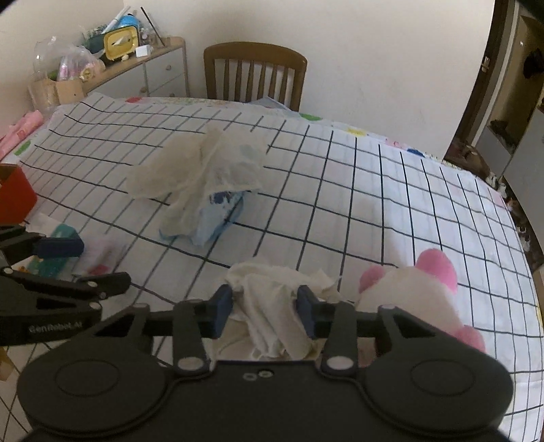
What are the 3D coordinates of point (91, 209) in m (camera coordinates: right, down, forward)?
(-0.206, -0.027, 0.245)

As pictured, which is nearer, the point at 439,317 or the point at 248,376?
the point at 248,376

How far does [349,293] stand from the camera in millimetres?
199

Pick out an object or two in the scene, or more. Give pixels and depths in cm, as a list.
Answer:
- blue pack [218, 218]: 20.9 cm
- plush toy [415, 299]: 11.7 cm
- crumpled white cloth [272, 316]: 15.0 cm
- tabletop [391, 204]: 27.1 cm

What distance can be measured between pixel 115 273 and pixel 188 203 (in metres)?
0.08

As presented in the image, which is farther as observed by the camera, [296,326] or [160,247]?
[160,247]

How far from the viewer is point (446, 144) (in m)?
0.93

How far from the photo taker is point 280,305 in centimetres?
15.1

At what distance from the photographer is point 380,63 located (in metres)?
0.77

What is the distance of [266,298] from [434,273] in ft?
0.35

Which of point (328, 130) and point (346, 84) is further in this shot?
point (346, 84)

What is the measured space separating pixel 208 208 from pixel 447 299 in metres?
0.18

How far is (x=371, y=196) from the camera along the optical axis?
10.96 inches

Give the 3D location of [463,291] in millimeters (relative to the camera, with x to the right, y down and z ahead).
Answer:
(206, 62, 199)

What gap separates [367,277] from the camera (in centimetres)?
16.1

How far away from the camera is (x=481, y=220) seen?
26.8 centimetres

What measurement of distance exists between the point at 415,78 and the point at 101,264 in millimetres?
1157

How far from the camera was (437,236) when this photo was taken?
245 mm
